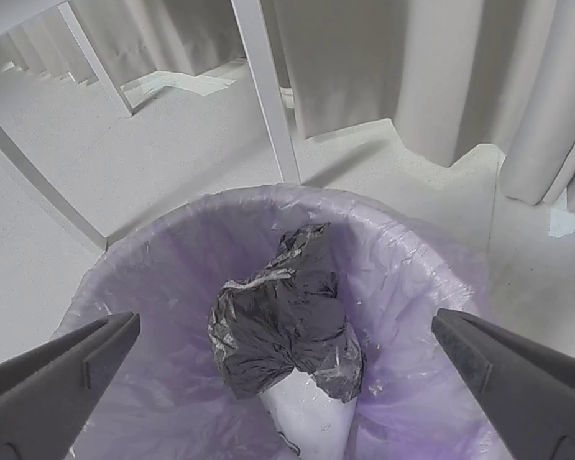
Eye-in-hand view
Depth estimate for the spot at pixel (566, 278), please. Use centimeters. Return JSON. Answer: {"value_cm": 34.3}
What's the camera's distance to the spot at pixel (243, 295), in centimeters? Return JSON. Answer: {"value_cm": 18.3}
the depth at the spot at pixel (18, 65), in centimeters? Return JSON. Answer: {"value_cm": 104.1}
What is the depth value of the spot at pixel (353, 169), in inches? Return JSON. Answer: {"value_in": 19.4}
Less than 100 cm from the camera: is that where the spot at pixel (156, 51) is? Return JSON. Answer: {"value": true}
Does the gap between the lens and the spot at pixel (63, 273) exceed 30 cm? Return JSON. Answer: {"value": true}
